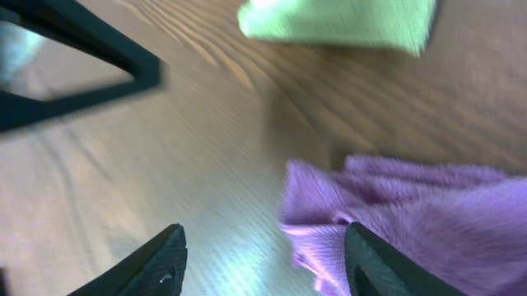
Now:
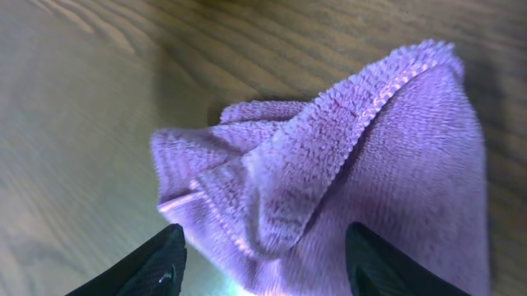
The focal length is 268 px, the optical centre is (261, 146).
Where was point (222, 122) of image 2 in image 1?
[349, 169]
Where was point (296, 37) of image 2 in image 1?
[420, 105]
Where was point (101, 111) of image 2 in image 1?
[214, 134]
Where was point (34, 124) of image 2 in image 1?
[149, 133]
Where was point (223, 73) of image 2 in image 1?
[341, 124]
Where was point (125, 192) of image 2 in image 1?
[226, 213]
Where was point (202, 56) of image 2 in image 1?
[321, 105]
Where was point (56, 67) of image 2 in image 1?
[177, 88]
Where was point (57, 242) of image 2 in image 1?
hidden
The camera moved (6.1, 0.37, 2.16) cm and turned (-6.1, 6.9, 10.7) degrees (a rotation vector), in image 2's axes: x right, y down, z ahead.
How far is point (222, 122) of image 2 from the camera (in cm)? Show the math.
In image 1: (349, 169)
Lens distortion: small
With the camera's turn undone = (349, 169) rotated by (6.1, -6.9, -10.7) degrees = (315, 127)
Disparity in x = 315 - 222 = 93 px
Pixels from centre = 315 - 261 = 54 px
Depth = (focal length * move right - pixels from centre * move ahead) / disparity = (268 * 6.1 - 54 * 2.16) / 93 = (1634.8 - 116.64) / 93 = 1518.16 / 93 = 16.3 cm
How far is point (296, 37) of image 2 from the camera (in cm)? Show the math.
In image 1: (420, 105)
Lens distortion: small
With the camera's turn undone = (420, 105) rotated by (6.1, -6.9, -10.7) degrees = (370, 53)
Disparity in x = 370 - 296 = 74 px
Pixels from centre = 370 - 261 = 109 px
Depth = (focal length * move right - pixels from centre * move ahead) / disparity = (268 * 6.1 - 109 * 2.16) / 74 = (1634.8 - 235.44) / 74 = 1399.36 / 74 = 18.9 cm
